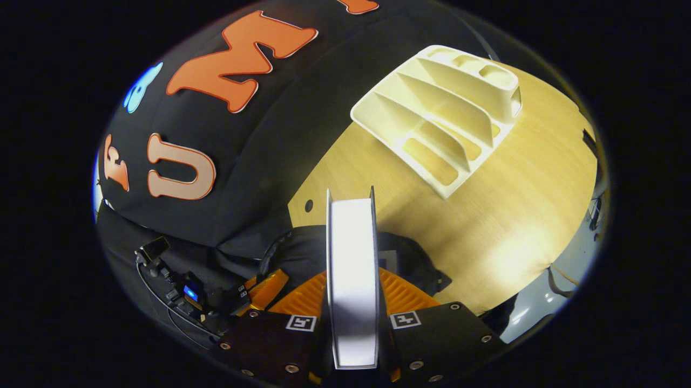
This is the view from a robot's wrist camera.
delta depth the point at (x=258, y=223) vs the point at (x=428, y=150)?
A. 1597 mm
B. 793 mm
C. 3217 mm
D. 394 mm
D.
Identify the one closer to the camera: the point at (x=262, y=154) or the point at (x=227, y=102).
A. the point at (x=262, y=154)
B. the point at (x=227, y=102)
B.
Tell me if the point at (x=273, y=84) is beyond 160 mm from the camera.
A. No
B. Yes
B.
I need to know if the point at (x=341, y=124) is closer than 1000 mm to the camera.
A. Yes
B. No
A.
